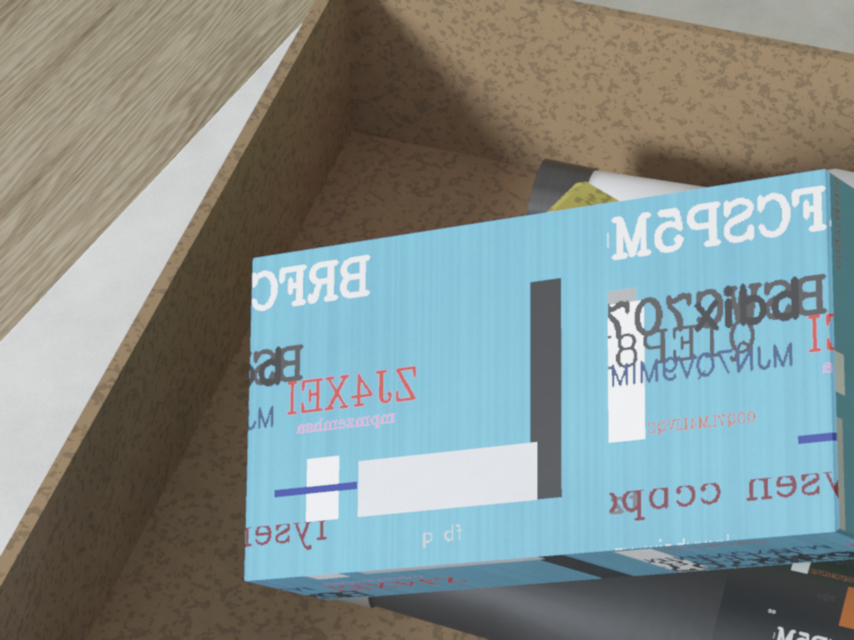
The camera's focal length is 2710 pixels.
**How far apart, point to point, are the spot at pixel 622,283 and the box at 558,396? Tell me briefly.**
Estimated: 3.2cm.

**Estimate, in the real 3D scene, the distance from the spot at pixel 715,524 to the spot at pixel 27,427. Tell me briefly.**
About 29.1cm, straight-line.

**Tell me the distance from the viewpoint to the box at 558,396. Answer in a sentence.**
That's 67.4cm.

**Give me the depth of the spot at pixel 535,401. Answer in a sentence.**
It's roughly 67.7cm from the lens.

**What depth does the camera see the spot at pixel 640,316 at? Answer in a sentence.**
Its depth is about 66.7cm.

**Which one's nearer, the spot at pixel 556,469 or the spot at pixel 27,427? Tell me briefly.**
Looks like the spot at pixel 556,469.

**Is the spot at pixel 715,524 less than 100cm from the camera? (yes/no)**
yes

